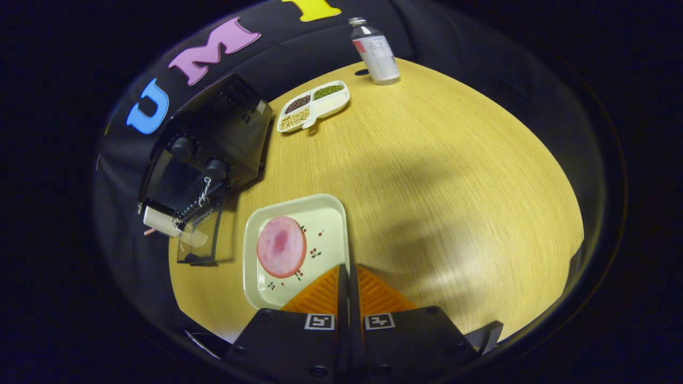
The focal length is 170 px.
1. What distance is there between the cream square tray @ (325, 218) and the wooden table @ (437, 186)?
It's about 12.6 centimetres.
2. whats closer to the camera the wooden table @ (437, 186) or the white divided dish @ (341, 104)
The wooden table is closer to the camera.
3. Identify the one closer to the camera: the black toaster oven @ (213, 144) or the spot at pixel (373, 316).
The nearer one is the spot at pixel (373, 316).
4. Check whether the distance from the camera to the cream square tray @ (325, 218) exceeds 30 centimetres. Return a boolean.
false
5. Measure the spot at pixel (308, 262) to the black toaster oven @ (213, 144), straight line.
Best guess: 21.2 centimetres.
